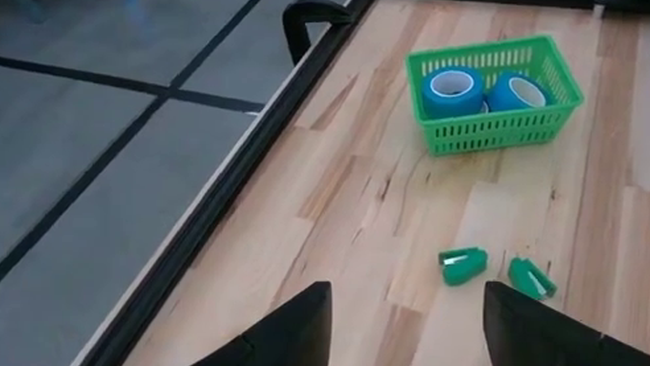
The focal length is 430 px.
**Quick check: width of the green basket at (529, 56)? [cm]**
15.1 centimetres.

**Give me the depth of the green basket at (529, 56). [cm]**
45.2 centimetres.

